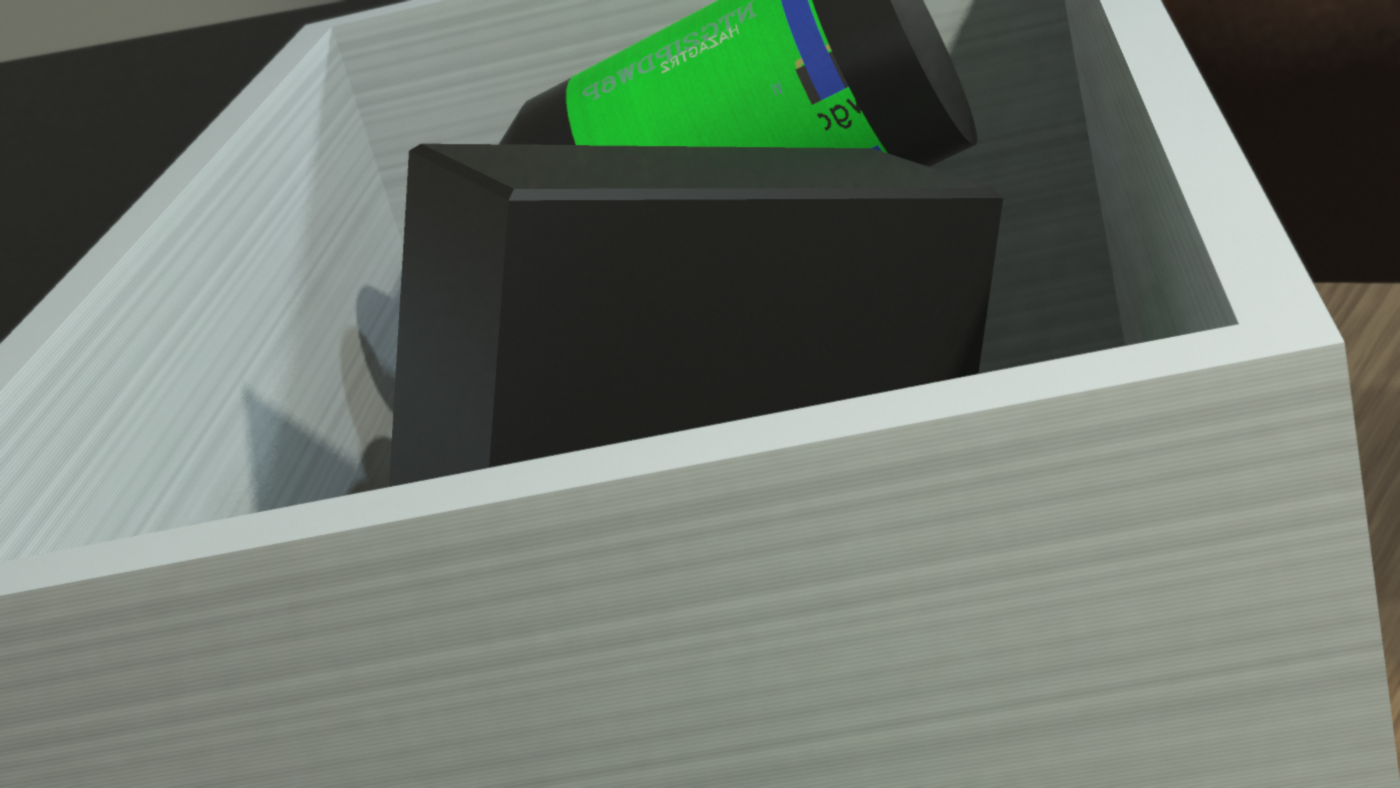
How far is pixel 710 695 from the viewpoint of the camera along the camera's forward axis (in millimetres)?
243

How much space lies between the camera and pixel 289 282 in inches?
17.63

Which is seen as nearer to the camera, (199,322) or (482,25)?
(199,322)

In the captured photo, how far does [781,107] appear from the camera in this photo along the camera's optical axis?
413mm

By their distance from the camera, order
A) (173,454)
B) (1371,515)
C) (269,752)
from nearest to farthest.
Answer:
(269,752)
(173,454)
(1371,515)

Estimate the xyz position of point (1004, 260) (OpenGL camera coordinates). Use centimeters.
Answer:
(7.9, 3.5, -52.5)

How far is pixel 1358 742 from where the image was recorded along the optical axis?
0.786ft

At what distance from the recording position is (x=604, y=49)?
509 millimetres

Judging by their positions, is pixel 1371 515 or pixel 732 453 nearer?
pixel 732 453

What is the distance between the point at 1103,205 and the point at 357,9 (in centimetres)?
500.6

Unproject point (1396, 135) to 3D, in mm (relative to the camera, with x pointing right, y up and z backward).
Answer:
(586, 217, -1695)

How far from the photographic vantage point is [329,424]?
0.455 meters

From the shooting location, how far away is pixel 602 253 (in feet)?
1.031

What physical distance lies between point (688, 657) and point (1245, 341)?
0.074 meters

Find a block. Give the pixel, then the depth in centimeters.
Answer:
(670,292), 32.3 centimeters

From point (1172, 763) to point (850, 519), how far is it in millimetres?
51

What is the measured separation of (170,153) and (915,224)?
421.8 cm

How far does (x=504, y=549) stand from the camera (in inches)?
9.32
